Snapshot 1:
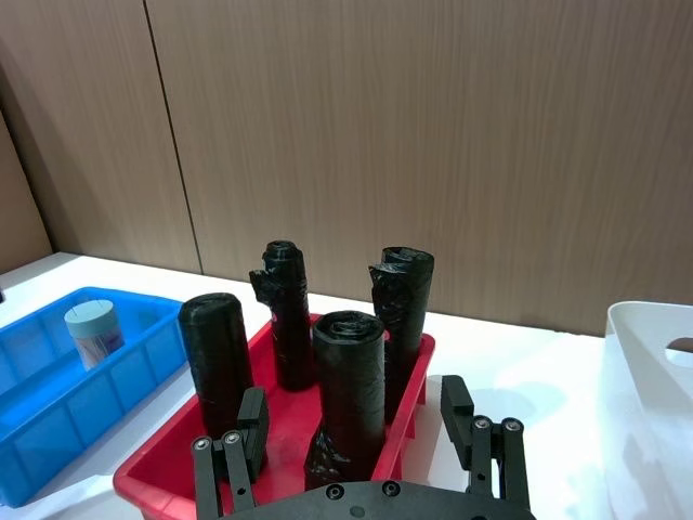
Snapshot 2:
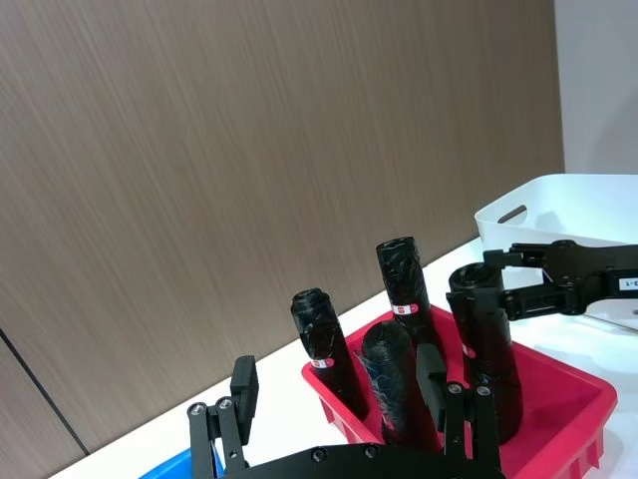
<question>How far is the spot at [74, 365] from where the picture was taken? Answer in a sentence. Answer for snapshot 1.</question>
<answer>The depth of the spot at [74, 365] is 52.7 cm.</answer>
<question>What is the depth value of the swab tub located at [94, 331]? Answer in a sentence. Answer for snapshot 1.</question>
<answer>Relative to the camera, the swab tub located at [94, 331] sits at a depth of 46.6 cm.</answer>
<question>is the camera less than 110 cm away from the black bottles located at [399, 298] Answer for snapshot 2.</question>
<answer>Yes.</answer>
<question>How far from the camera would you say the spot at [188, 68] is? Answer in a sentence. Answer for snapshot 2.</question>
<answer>From where the picture was taken, the spot at [188, 68] is about 49.2 cm away.</answer>
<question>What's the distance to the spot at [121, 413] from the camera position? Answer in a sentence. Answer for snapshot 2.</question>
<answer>Measured from the camera, the spot at [121, 413] is 53.6 cm away.</answer>
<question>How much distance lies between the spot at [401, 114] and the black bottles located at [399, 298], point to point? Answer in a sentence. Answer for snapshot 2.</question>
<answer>Measured in 3D, the distance from the spot at [401, 114] to the black bottles located at [399, 298] is 33.6 cm.</answer>
